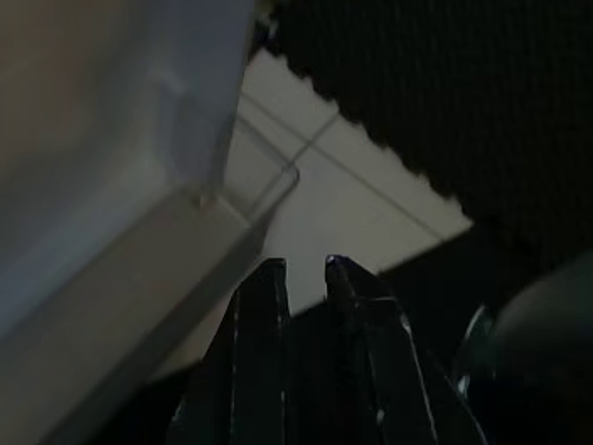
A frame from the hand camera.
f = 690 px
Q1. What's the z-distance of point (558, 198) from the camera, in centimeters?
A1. Approx. 87.7 centimeters.

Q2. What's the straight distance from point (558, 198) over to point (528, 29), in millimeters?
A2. Approx. 214 millimeters.

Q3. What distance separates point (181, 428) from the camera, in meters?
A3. Approx. 0.079 meters.

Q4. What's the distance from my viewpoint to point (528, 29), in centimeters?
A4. Approx. 83.7 centimeters.

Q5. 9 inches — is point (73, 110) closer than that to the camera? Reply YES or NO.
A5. NO.

